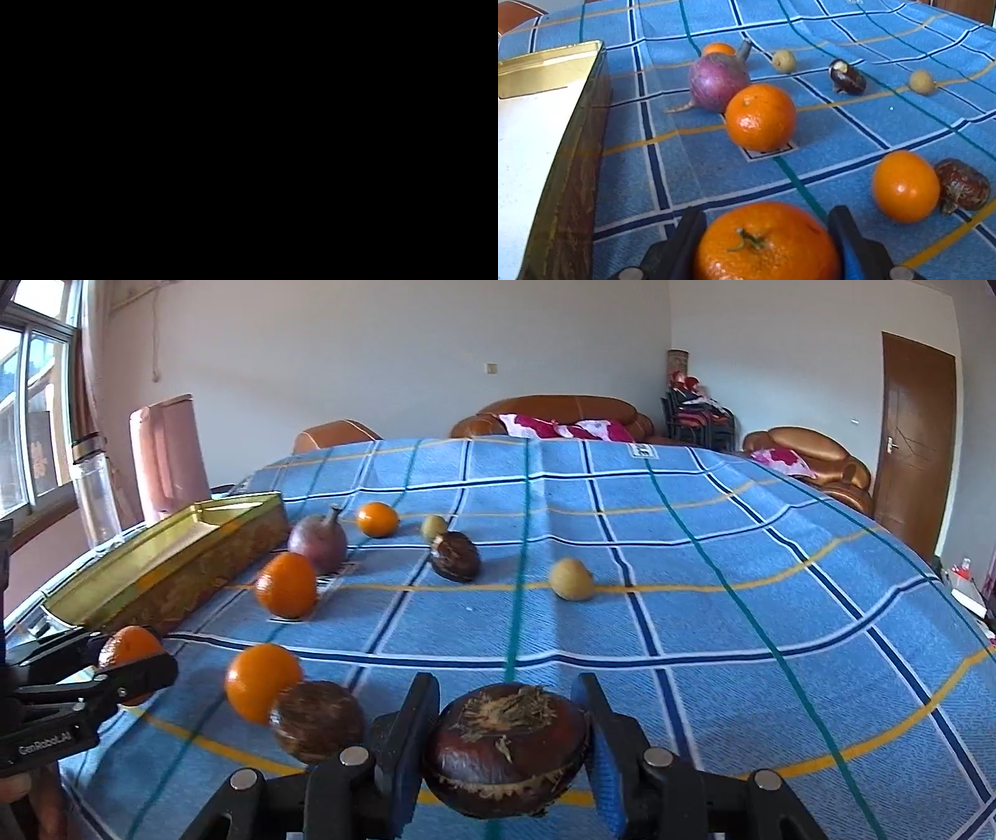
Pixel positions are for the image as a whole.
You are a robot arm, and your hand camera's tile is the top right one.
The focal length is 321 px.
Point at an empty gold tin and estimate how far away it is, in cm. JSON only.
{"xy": [530, 69], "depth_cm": 26.5}
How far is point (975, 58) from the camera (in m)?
0.392
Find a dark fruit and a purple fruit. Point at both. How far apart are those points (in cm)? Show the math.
Dark fruit: at (848, 83), depth ~ 28.1 cm
Purple fruit: at (718, 88), depth ~ 23.5 cm
Gap in the image plane ~ 11.0 cm
Depth gap = 28.1 - 23.5 = 4.6 cm
Total distance = sqrt(gap in the image plane**2 + depth gap**2) = sqrt(11.0**2 + 4.6**2) = 11.9 cm
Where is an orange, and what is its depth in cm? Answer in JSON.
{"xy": [905, 187], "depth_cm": 14.4}
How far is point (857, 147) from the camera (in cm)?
22.0
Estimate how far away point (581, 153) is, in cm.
15.4
